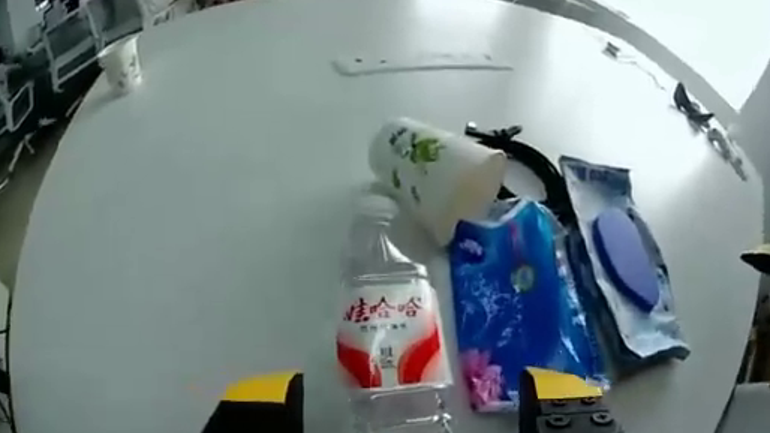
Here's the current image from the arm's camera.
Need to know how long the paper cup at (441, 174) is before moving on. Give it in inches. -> 3.6 inches.
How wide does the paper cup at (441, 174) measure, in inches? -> 2.3 inches.
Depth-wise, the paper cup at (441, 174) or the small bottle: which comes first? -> The small bottle.
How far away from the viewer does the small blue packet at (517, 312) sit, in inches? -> 7.3 inches.
